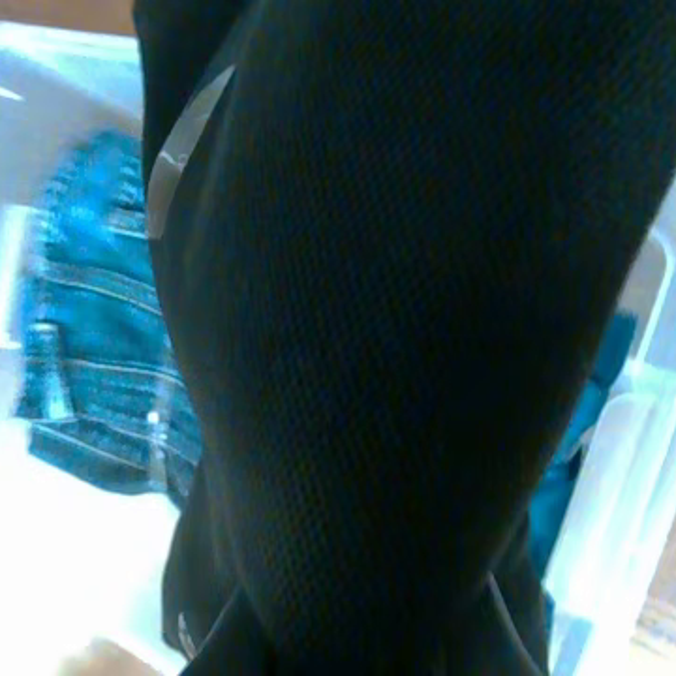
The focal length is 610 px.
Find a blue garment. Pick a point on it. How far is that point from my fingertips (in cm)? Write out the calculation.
Where the fingertips would meet: at (321, 559), depth: about 9.5 cm
Blue garment: at (106, 404), depth: about 34.7 cm
Ahead = object depth - fingertip depth = 34.7 - 9.5 = 25.2 cm
Right of the fingertips: about -12.3 cm
Down from the fingertips: about 0.5 cm
Distance = sqrt(ahead^2 + right^2 + down^2) = sqrt(25.2^2 + (-12.3)^2 + 0.5^2) = 28.0 cm
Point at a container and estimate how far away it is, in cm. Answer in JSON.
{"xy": [51, 575], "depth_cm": 49.6}
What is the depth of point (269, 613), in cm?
7.0
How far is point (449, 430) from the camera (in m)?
0.069
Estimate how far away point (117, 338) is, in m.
0.336
